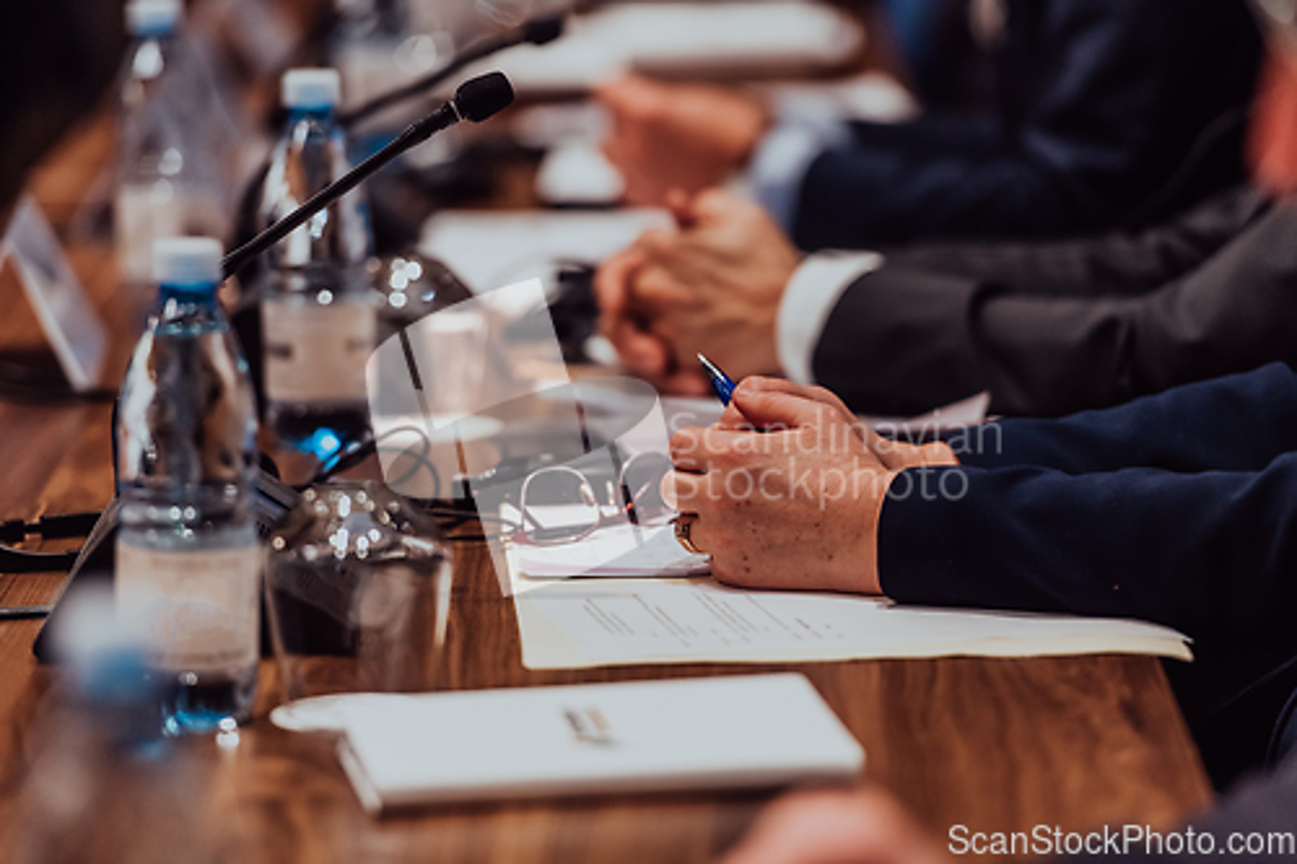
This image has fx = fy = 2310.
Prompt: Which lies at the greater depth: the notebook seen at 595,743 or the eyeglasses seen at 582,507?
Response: Farther: the eyeglasses

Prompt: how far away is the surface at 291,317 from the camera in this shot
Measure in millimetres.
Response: About 1305 millimetres.

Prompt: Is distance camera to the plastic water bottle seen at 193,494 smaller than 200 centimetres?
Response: yep

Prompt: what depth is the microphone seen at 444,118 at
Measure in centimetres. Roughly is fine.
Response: 109 centimetres, roughly.

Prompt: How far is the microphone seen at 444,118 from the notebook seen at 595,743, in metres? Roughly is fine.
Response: Estimated: 0.34 metres.

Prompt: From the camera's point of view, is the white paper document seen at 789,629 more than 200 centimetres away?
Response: nope

